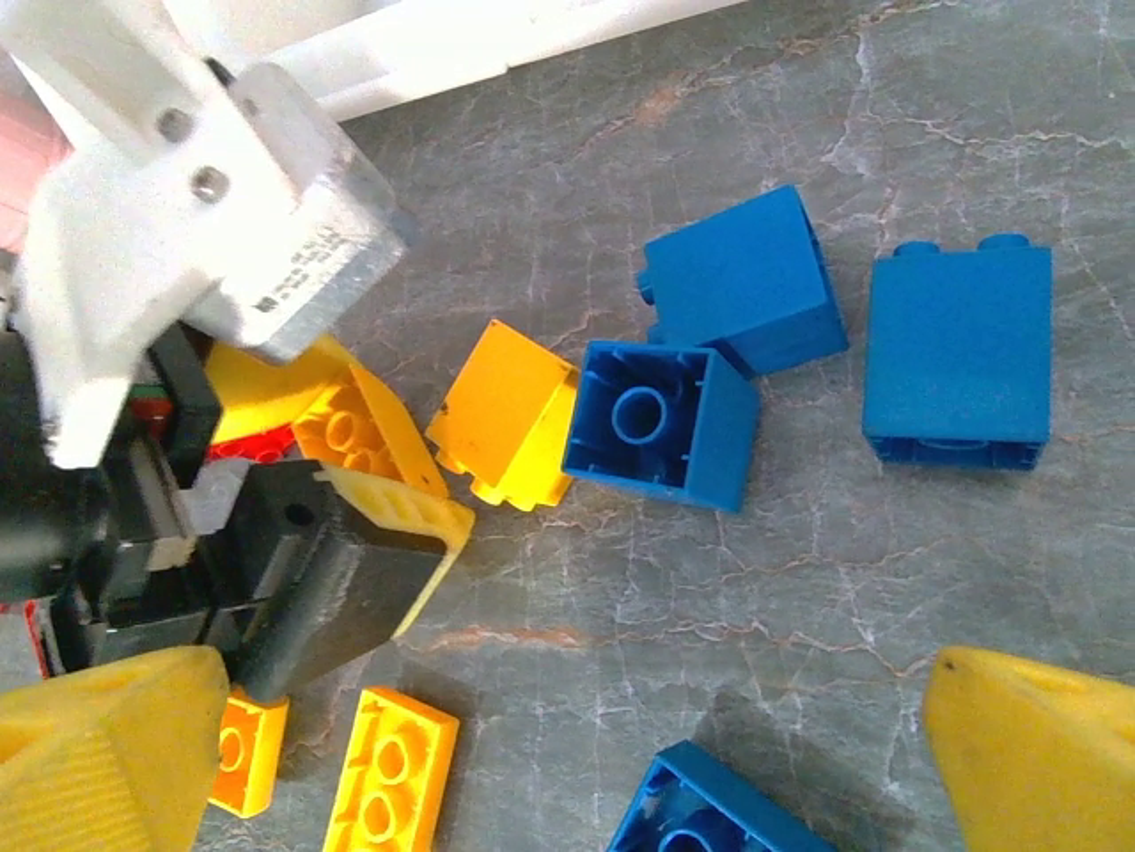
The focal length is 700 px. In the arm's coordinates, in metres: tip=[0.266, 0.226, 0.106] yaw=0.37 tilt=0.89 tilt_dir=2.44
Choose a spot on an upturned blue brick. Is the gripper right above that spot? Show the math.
Upturned blue brick: at (660, 421)
Going straight down, the gripper lands at: (765, 658)
Error right in the picture ~ -0.007 m
Error up in the picture ~ 0.051 m
Picture right, in the arm's axes = (cos(yaw), sin(yaw)) = (cos(0.37), sin(0.37)) = (0.932, 0.362)
Picture up, in the arm's axes = (-sin(yaw), cos(yaw)) = (-0.362, 0.932)
Move = error right * picture right + error up * picture up = -0.007 * (0.932, 0.362) + 0.051 * (-0.362, 0.932) = (-0.025, 0.045) m
Target = tip + move = (0.266, 0.226) + (-0.025, 0.045) = (0.241, 0.271) m
Distance to move = sqrt((-0.025)**2 + 0.045**2) = 0.051 m
Lined up (within 0.02 m)? 0.051 >= 0.02, so no
